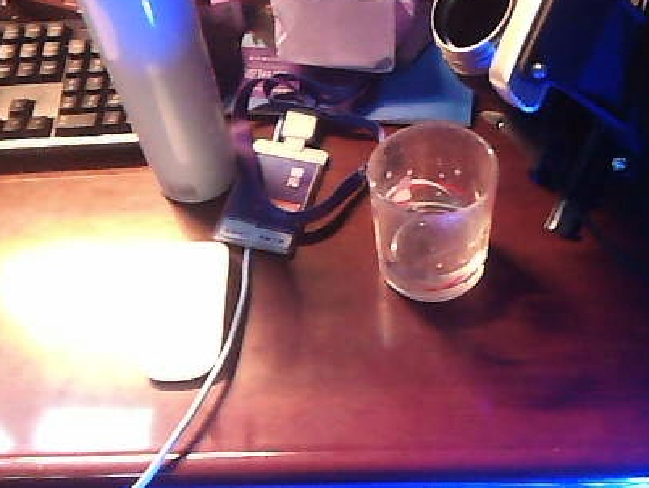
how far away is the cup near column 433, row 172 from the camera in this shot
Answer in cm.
48.5 centimetres from the camera.
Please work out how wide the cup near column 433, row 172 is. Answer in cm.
roughly 7.4 centimetres
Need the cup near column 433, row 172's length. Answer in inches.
Roughly 4.6 inches.
